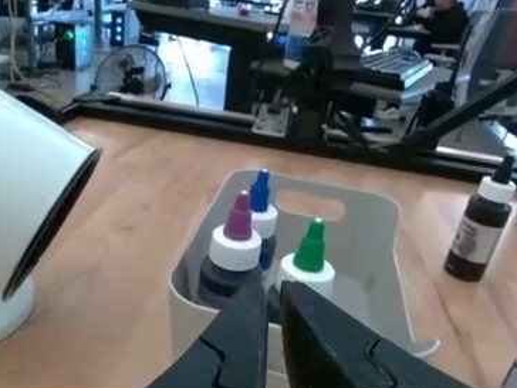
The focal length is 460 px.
> Do you know how far the fingertips are from the blue-tipped bottle @ [266, 213]? [millimeters]
about 176 millimetres
